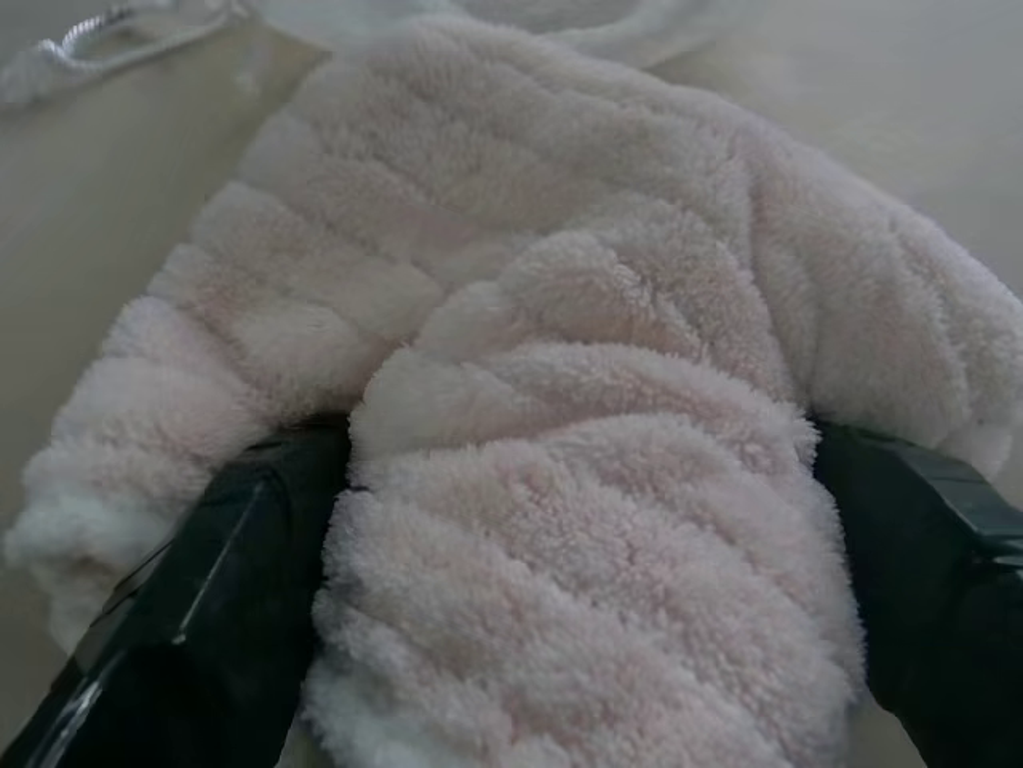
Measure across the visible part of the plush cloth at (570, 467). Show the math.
Actual size ≈ 10.4 cm
Opposite edges: (172, 252), (856, 621)
Apparent size = √((856 - 172)² + (621 - 252)²) = 777 px
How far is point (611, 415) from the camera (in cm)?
7.0
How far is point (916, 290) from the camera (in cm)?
8.1
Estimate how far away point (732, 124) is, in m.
0.085
